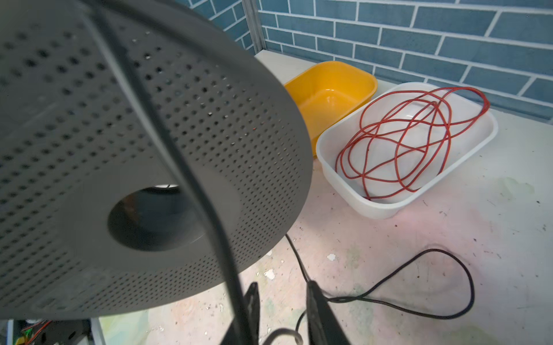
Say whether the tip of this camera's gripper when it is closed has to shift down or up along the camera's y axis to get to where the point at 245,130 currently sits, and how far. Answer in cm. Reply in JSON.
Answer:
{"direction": "up", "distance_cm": 7.4}

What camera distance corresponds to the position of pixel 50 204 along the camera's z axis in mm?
83

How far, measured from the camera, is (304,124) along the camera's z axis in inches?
4.44

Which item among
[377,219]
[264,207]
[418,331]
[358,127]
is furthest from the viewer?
[358,127]

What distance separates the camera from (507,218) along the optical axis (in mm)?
268

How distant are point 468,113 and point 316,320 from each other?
392mm

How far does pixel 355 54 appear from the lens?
522 millimetres

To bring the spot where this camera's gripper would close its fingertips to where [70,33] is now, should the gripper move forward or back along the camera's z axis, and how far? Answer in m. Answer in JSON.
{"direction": "back", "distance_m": 0.036}

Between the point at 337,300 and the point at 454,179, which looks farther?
the point at 454,179

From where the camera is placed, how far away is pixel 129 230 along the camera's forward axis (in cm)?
11.9

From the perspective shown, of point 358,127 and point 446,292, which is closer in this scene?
point 446,292

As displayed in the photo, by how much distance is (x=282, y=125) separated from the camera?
0.351ft

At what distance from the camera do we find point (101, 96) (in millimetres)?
69

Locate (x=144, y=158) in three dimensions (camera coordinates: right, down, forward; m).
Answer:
(-0.061, -0.009, 0.087)

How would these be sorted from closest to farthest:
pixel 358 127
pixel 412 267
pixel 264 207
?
1. pixel 264 207
2. pixel 412 267
3. pixel 358 127

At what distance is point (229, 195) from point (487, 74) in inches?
20.84

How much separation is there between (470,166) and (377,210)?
0.204 meters

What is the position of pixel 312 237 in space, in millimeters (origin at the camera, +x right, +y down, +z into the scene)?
(49, 85, 307)

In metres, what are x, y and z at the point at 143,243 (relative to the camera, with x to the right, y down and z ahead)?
(-0.088, 0.037, 0.124)

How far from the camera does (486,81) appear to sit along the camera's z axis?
378 millimetres

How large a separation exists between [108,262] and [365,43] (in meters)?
0.607

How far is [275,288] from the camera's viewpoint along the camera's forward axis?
0.914 feet

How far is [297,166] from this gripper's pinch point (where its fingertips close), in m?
0.070

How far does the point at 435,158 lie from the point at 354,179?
132mm

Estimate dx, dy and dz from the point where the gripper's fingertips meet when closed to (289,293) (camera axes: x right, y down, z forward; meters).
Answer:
(0.013, 0.097, 0.177)

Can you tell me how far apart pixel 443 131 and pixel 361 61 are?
0.289 metres

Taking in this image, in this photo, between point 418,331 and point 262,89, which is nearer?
point 262,89
